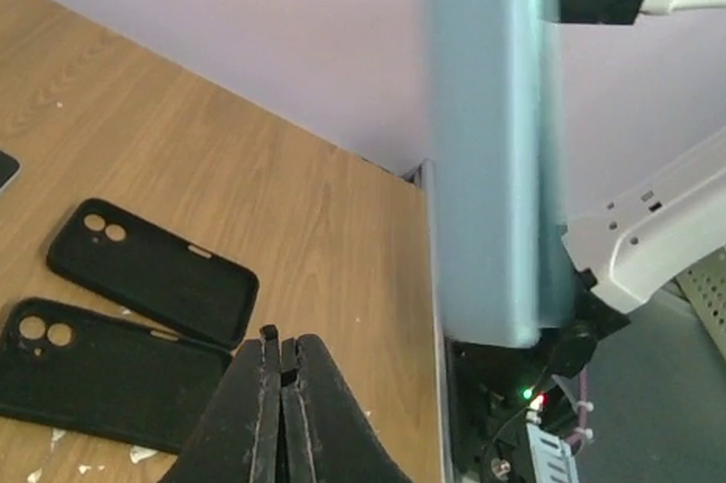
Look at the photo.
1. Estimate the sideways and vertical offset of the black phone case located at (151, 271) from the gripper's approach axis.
left by 9.5 cm, down by 19.7 cm
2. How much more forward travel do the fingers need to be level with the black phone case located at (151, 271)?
29.7 cm
